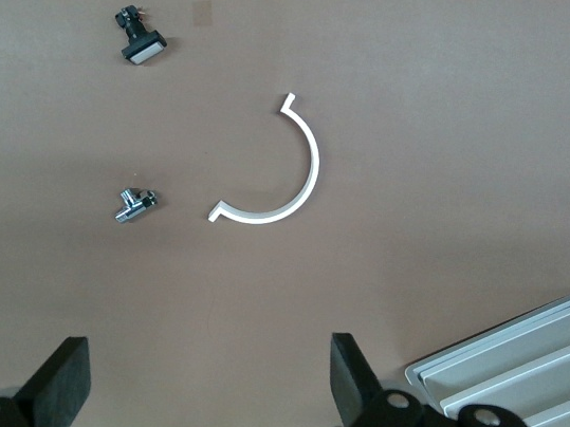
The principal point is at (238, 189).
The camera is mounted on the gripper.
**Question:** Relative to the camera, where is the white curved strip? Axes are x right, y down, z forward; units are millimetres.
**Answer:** (-17, 25, 539)

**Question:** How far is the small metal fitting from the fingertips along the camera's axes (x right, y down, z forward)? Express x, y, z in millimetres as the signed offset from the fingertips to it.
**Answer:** (-122, -47, 373)

